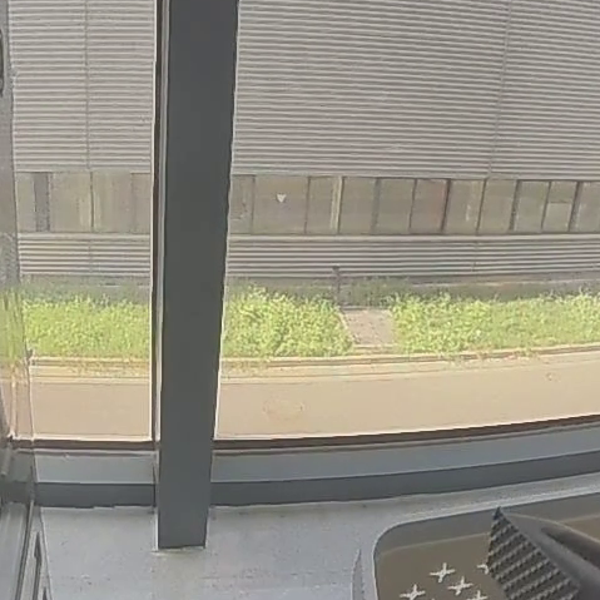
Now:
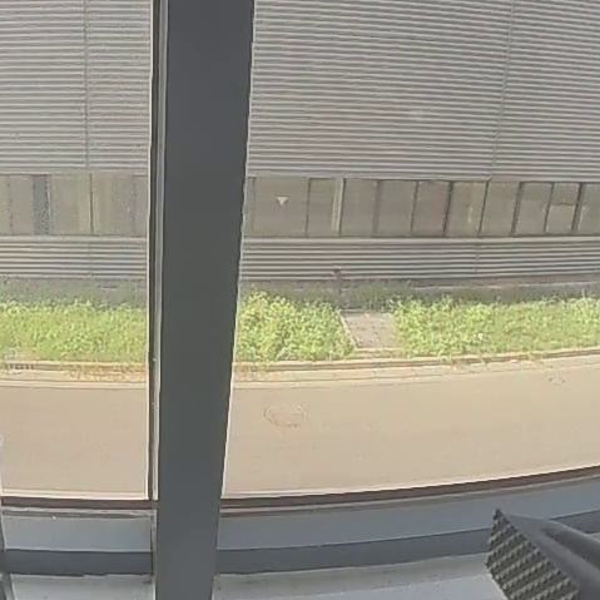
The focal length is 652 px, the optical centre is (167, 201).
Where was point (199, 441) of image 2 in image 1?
[195, 393]
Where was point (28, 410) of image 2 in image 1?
[45, 353]
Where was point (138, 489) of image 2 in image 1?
[141, 432]
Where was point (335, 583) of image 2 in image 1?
[321, 514]
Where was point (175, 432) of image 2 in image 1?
[177, 366]
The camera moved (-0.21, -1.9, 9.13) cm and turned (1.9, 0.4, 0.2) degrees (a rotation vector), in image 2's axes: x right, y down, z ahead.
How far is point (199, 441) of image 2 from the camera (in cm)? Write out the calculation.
Same point in image 1: (195, 393)
Lens distortion: too large to triangulate
Depth ≈ 62.5 cm
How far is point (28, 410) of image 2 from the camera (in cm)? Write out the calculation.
Same point in image 1: (45, 353)
Lens distortion: too large to triangulate
Depth ≈ 76.1 cm
